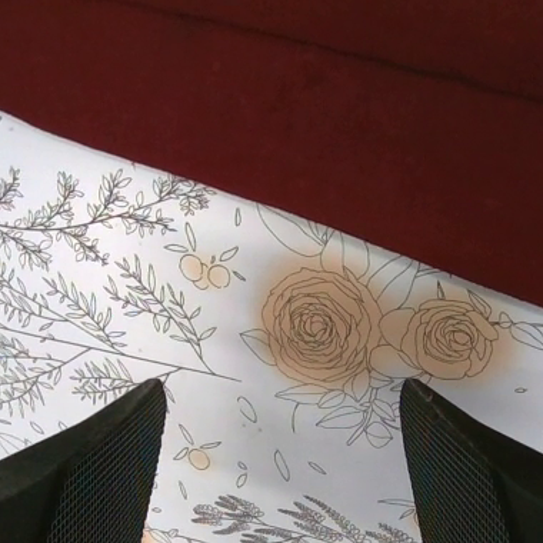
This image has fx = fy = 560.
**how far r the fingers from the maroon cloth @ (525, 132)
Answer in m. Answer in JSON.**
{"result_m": 0.092}

